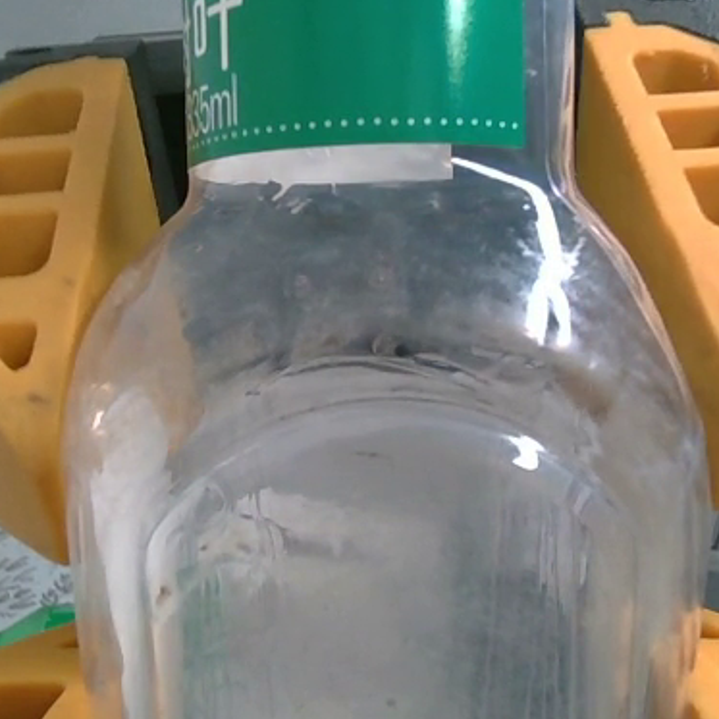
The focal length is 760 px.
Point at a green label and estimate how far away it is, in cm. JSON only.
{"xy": [365, 24], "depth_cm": 6.3}
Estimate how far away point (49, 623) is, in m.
0.55
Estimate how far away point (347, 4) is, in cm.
6.3
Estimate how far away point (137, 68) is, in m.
0.12
